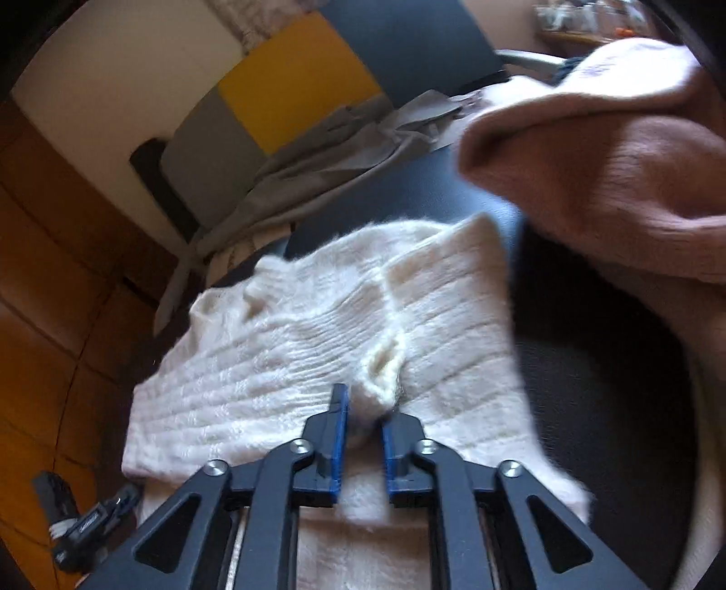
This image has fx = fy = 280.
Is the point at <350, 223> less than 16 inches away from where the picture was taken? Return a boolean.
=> true
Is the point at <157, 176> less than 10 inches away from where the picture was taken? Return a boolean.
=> false
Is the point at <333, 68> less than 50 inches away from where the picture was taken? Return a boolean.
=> true
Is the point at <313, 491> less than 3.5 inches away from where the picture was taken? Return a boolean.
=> true
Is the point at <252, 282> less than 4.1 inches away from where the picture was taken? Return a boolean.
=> false
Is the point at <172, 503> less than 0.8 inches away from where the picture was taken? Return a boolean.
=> false
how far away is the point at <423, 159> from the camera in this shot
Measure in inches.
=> 11.1
